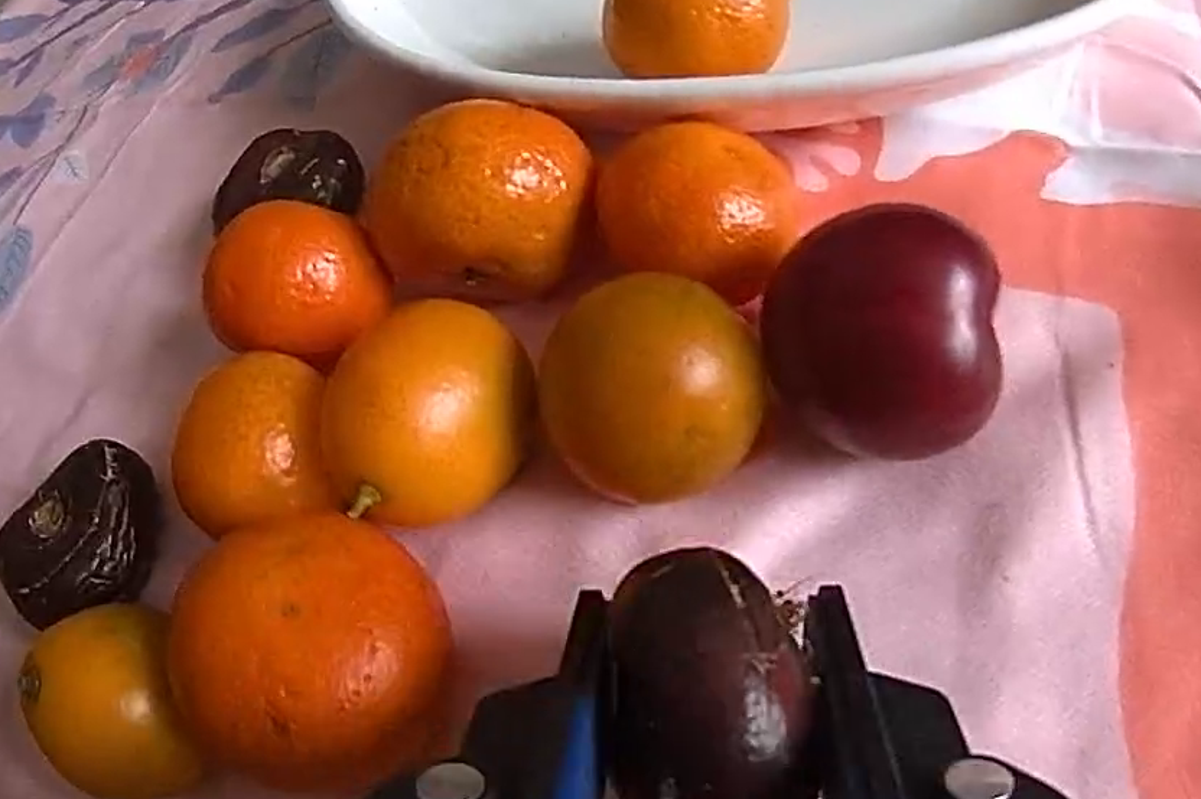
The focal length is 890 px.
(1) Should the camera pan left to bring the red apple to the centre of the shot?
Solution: No
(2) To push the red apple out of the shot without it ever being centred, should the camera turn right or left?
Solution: Left
